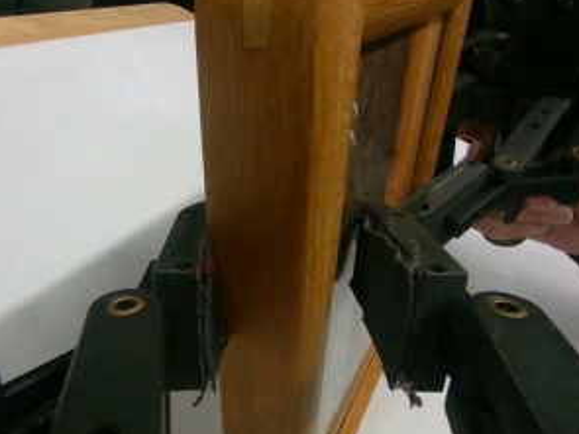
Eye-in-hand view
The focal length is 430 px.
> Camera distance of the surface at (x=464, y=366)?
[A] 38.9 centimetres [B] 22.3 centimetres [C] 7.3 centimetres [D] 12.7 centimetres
C
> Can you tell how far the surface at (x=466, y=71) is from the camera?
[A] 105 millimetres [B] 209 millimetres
B
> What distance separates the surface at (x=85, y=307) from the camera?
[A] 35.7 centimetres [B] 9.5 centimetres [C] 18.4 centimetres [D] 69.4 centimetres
C
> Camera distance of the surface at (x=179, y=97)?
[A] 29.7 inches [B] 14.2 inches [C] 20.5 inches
B
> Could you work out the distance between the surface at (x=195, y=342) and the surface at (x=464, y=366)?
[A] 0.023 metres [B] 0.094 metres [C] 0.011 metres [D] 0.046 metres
D
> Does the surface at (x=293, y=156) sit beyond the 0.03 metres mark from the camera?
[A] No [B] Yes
B
